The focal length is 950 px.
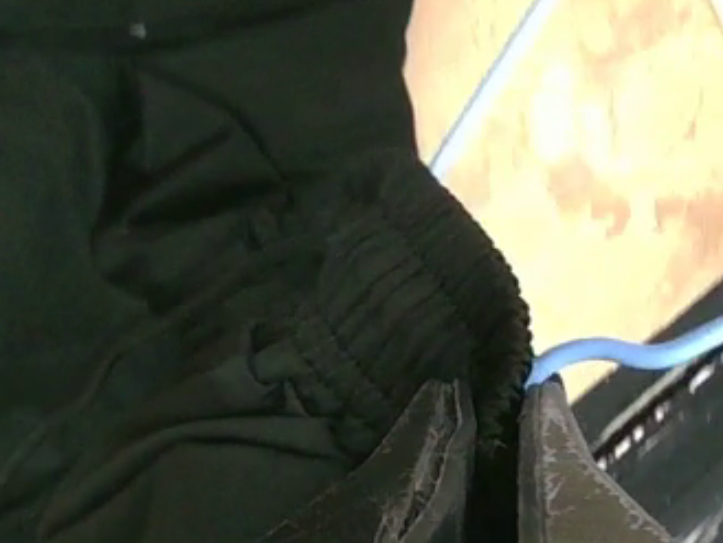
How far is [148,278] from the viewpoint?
0.34 metres

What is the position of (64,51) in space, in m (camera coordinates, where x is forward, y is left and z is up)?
(0.337, 0.096, 0.074)

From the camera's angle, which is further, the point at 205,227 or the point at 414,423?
the point at 205,227

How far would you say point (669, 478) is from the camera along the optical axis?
43.4cm

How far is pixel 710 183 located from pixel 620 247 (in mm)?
59

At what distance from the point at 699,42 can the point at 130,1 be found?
253 mm

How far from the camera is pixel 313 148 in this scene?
1.176 feet

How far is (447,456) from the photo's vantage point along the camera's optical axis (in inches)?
4.36

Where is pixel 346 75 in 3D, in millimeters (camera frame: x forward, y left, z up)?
(355, 4, 72)

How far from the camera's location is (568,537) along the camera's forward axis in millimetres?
83

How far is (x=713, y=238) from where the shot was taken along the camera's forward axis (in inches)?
17.21

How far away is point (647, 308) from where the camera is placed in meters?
0.43

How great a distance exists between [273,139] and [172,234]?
0.05 m

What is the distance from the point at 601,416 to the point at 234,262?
18.7 centimetres

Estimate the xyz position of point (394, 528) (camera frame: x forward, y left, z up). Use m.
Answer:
(0.088, -0.003, -0.024)

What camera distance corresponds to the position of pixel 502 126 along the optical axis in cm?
39.9

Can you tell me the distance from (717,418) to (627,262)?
0.304 ft

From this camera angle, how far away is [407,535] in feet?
0.28

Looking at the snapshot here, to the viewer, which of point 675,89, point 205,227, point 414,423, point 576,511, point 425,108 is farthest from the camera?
point 675,89

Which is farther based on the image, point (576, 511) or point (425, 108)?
point (425, 108)

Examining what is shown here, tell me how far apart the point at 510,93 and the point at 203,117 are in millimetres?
131

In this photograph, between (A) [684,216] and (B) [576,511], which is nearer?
(B) [576,511]

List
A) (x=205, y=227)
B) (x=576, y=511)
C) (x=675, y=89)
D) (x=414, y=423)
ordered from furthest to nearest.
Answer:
1. (x=675, y=89)
2. (x=205, y=227)
3. (x=414, y=423)
4. (x=576, y=511)
